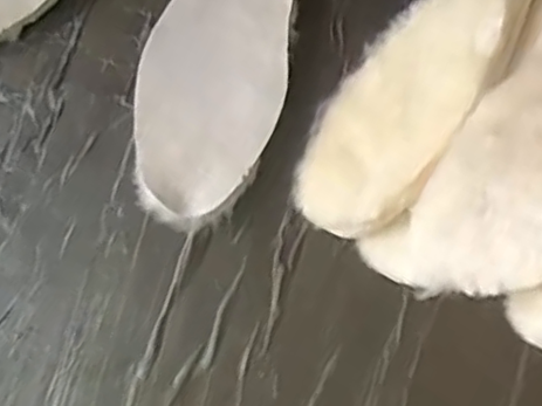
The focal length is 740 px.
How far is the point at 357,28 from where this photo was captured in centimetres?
49.5

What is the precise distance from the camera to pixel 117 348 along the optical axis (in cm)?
48.4

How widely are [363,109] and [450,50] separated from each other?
0.06 m

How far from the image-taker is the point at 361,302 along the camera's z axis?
0.48 metres

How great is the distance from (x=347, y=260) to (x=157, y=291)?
0.12 m

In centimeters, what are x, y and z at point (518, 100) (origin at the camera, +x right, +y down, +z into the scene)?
(13.5, -5.7, 40.7)

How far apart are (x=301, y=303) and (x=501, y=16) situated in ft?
0.71

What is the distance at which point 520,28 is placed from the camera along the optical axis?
0.44 meters

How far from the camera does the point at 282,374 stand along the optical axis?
48.5cm

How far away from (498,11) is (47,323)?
0.34 metres

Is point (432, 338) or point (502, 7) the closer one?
point (502, 7)

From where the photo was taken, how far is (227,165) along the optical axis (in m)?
0.48

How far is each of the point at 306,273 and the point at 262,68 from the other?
0.444 ft

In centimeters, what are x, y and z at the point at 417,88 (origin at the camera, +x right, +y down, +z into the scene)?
(8.8, -7.0, 44.8)

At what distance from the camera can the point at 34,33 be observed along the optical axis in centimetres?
49.5

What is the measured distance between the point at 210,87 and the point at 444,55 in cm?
15.0

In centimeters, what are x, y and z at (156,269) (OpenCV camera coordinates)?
(-7.5, 4.2, 49.1)

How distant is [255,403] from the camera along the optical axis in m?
0.48

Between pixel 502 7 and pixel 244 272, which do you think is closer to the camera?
pixel 502 7

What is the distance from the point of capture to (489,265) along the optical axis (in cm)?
38.9
